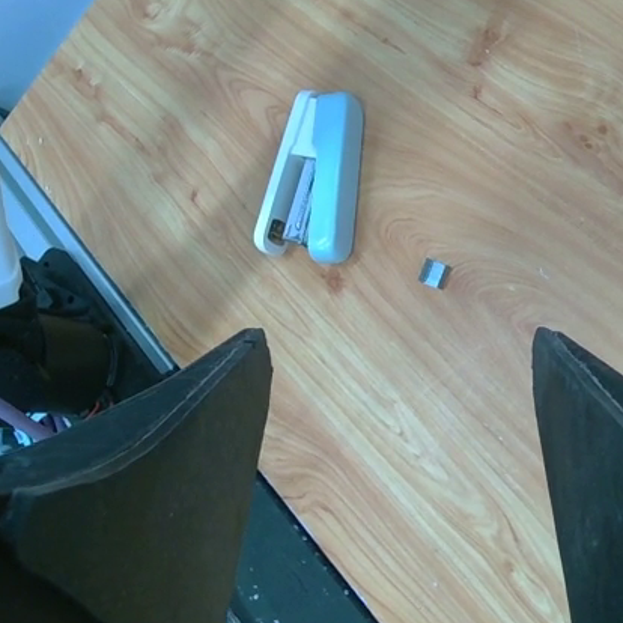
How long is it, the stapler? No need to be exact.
around 4 inches
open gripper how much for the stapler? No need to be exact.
around 2 inches
